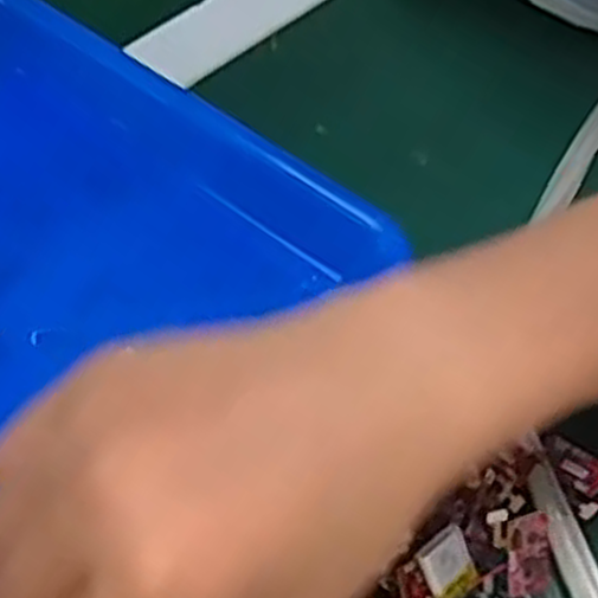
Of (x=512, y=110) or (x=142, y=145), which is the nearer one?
(x=142, y=145)

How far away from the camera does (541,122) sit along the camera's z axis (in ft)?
1.862

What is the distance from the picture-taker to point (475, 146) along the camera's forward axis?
597 millimetres

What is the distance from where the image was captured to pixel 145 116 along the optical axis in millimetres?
409

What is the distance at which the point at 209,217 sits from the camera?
0.398 meters

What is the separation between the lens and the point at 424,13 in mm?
548

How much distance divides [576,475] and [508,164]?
0.919 feet

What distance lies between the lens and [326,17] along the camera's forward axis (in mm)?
576

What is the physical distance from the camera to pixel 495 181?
60.9 cm

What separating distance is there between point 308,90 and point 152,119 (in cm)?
22.4

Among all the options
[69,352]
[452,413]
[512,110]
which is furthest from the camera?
[512,110]

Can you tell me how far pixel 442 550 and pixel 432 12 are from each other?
34.0cm

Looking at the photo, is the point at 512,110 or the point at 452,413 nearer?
the point at 452,413

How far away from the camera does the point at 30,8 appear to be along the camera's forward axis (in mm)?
431

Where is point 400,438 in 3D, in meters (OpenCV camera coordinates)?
(0.023, 0.032, 0.216)

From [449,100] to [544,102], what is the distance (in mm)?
53

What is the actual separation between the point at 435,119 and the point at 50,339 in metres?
0.325

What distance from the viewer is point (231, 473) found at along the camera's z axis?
0.627 feet

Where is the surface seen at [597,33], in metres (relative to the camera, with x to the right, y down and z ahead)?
(0.141, -0.125, 0.510)

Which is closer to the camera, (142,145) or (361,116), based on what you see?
(142,145)

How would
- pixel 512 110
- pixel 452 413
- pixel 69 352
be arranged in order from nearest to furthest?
pixel 452 413 → pixel 69 352 → pixel 512 110

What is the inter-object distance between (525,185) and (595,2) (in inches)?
5.03

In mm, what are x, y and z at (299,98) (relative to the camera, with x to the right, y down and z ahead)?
(-2, -122, 621)
